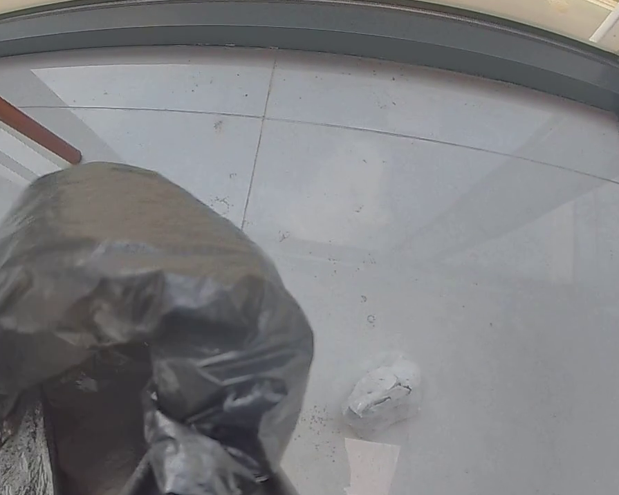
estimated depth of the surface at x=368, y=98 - 55.4 cm
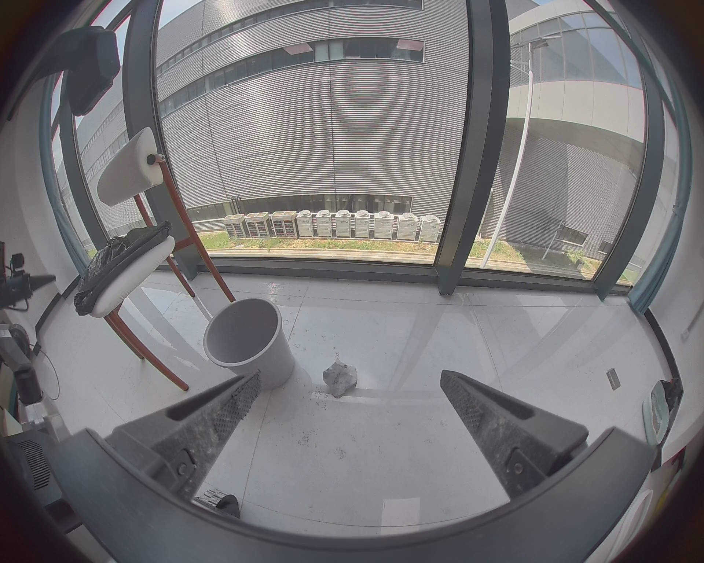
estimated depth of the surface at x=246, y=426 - 45.4 cm
